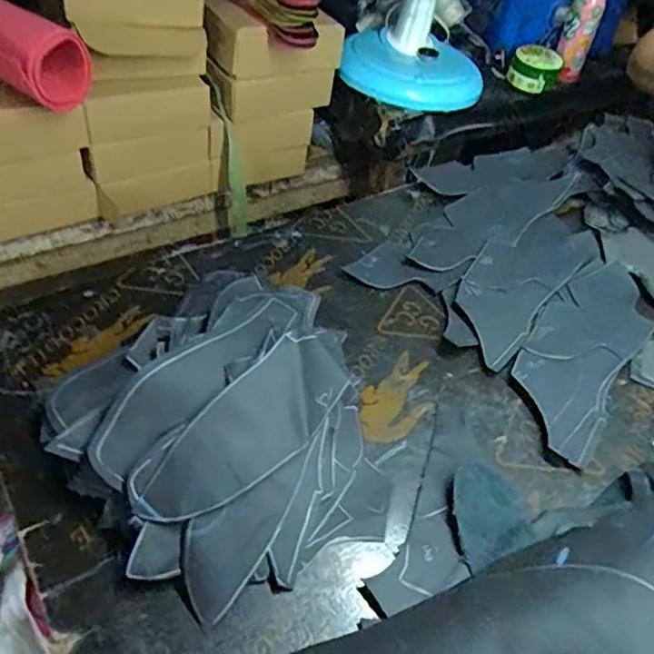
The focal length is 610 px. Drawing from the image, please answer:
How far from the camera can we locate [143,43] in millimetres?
965

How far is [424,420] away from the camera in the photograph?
52.7cm

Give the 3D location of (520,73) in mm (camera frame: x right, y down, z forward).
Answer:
(377, -496, 1197)

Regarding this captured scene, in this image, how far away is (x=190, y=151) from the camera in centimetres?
106.0

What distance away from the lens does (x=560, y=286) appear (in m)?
0.655

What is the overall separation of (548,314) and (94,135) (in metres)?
0.727

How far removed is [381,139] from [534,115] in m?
0.405

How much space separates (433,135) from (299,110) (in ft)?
0.844

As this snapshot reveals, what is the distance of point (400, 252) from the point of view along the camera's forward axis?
67.3 cm

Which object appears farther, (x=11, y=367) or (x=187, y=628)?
(x=11, y=367)

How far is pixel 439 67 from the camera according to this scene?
1.145 m

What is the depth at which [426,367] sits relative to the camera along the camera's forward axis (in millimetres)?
572

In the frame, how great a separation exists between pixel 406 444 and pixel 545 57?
39.44 inches

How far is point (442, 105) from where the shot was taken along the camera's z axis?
44.80 inches

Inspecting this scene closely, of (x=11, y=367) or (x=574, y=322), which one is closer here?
(x=11, y=367)

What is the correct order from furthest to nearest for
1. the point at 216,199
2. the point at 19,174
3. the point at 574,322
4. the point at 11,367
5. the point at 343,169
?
the point at 343,169, the point at 216,199, the point at 19,174, the point at 574,322, the point at 11,367

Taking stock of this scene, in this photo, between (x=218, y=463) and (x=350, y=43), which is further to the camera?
(x=350, y=43)

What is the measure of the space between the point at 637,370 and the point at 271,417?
0.370 meters

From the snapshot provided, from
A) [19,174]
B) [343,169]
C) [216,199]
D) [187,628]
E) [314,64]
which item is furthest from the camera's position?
[343,169]

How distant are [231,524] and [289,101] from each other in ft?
2.825

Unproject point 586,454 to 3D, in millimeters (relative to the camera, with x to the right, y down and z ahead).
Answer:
(214, 106, 506)

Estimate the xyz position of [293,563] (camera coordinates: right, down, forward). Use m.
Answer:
(-0.023, 0.162, 0.419)

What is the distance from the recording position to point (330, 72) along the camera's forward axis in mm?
1085
